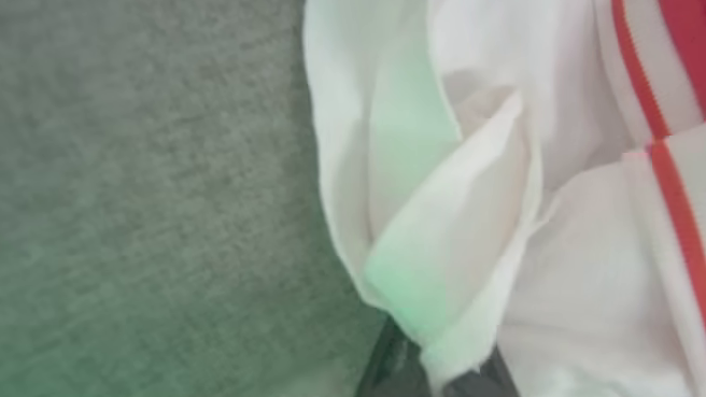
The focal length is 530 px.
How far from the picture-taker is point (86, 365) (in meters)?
0.083

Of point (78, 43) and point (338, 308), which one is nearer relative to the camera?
point (78, 43)

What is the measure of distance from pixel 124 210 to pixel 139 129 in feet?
0.039

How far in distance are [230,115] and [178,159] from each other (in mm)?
11

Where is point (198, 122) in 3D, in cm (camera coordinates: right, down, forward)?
(-2.3, -1.2, 8.6)

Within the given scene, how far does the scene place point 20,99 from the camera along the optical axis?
0.252 ft

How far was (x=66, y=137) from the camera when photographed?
7.9 centimetres

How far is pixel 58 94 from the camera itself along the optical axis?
7.8 centimetres

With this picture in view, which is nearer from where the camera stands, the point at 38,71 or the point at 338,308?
the point at 38,71

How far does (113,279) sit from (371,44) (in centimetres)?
5.3

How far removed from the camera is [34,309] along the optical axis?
8.0 centimetres

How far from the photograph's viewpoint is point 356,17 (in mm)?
89

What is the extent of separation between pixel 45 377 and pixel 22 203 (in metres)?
0.025

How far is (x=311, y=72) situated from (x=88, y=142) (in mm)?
34

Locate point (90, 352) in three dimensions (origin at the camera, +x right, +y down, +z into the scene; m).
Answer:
(-0.038, 0.023, 0.083)

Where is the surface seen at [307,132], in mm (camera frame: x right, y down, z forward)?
(-8, -11, 96)

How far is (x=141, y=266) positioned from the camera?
85 mm

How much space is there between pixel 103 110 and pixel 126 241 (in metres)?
0.019

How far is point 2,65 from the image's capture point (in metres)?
0.076

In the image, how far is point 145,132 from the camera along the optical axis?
0.083 m
